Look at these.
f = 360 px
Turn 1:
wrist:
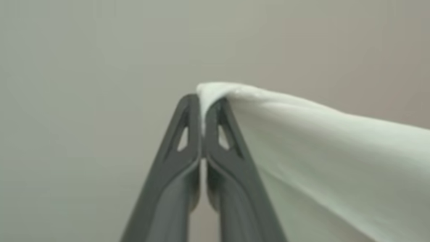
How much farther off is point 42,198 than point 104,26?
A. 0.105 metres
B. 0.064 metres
B.
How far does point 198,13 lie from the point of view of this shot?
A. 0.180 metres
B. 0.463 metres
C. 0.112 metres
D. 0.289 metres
D.
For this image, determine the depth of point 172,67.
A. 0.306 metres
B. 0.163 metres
A.
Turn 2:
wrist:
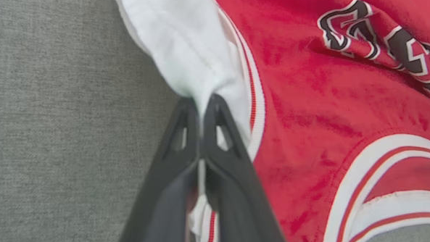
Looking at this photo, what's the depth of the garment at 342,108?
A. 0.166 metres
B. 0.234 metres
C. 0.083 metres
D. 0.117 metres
B.
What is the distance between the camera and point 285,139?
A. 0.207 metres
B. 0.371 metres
A.
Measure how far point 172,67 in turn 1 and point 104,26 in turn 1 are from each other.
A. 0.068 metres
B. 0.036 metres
A.
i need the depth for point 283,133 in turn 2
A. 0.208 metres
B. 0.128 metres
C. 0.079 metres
A.
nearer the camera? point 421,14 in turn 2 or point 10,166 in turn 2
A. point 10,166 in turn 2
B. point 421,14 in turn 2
A.
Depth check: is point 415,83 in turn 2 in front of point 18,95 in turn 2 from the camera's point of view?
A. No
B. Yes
A.
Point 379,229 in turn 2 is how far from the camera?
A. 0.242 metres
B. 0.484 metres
A.
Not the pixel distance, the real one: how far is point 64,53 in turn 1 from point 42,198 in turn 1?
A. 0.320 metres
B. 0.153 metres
B.
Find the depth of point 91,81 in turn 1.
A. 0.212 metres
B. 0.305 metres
B.
